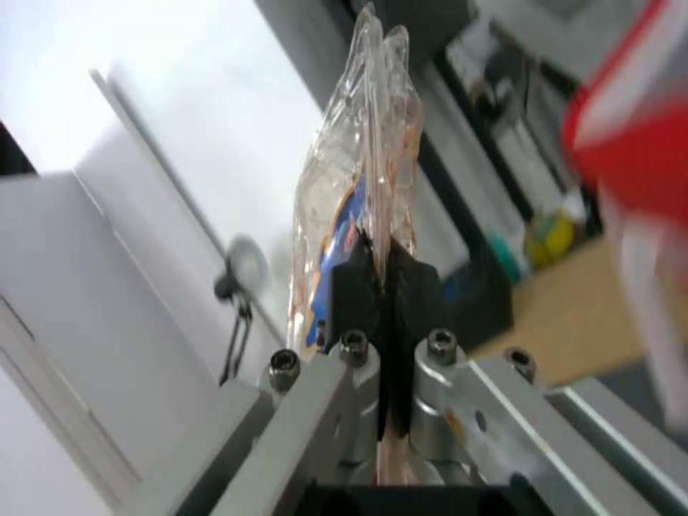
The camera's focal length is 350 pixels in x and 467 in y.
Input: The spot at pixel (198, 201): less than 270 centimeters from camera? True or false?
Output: True.
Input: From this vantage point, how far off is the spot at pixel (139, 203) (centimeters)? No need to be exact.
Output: Around 116 centimeters.
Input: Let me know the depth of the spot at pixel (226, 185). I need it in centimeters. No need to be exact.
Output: That's 102 centimeters.
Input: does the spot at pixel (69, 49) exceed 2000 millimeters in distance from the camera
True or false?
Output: False.
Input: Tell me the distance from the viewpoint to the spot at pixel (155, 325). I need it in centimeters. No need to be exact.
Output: Around 118 centimeters.
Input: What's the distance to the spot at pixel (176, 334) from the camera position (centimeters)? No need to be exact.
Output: The camera is 122 centimeters from the spot at pixel (176, 334).
